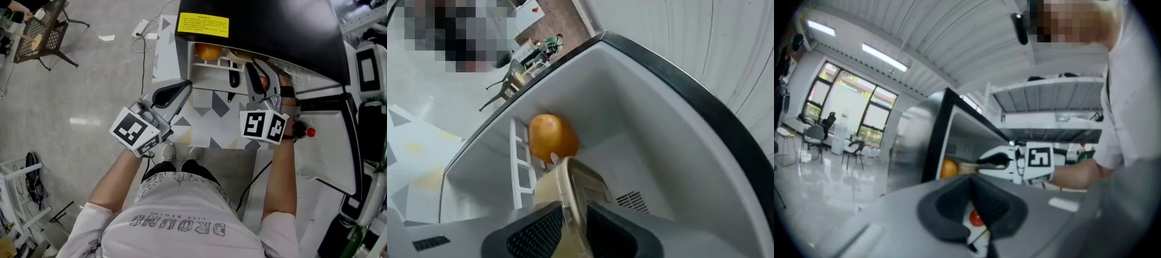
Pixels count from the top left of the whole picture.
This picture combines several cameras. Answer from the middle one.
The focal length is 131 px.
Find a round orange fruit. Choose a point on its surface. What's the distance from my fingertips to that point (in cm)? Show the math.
Where the fingertips would meet: pixel (566, 198), depth ~ 10.7 cm
Round orange fruit: pixel (552, 136), depth ~ 16.1 cm
Forward = object depth - fingertip depth = 16.1 - 10.7 = 5.4 cm
Right of the fingertips ~ -2.1 cm
Down from the fingertips ~ -5.2 cm
Total distance = sqrt(forward**2 + right**2 + down**2) = sqrt(5.4**2 + (-2.1)**2 + (-5.2)**2) = 7.8 cm
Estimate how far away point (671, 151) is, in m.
0.107
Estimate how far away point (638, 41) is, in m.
2.429
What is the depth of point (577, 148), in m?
0.189
